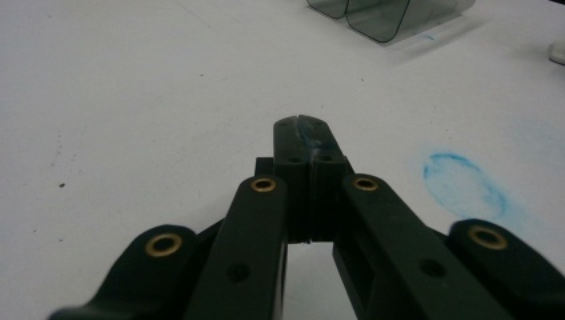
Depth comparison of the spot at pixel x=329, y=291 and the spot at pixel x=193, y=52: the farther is the spot at pixel x=193, y=52.
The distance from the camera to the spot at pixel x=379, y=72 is 24.5 centimeters.
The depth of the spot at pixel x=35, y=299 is 10.4 centimeters.
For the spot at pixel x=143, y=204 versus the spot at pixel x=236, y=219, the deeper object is the spot at pixel x=143, y=204.
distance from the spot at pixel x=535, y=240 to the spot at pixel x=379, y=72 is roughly 15.9 centimeters
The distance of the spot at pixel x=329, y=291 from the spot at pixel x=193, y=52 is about 20.2 centimeters.
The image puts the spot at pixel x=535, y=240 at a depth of 14.8 centimeters.
